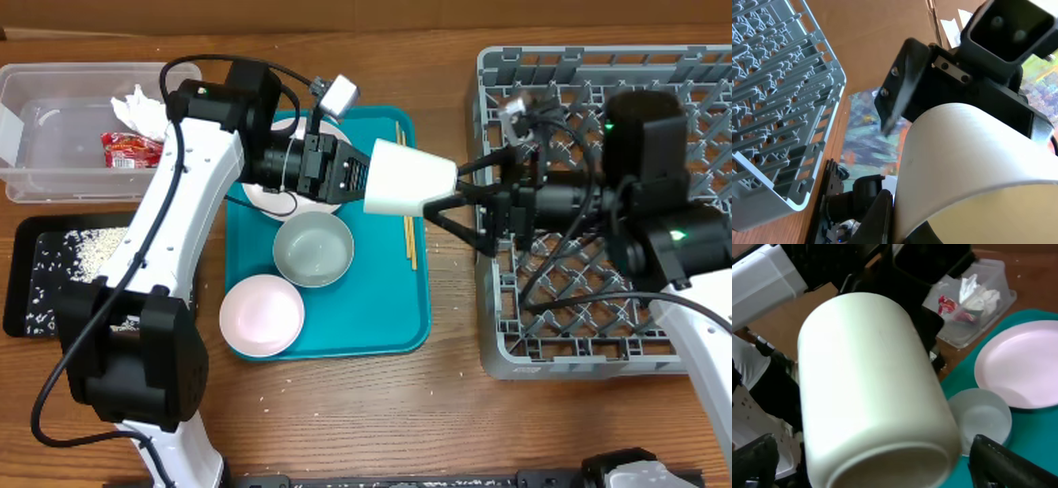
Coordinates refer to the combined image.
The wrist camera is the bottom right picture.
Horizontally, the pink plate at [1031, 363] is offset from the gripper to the right.
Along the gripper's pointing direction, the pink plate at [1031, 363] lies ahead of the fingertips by 29.7 centimetres.
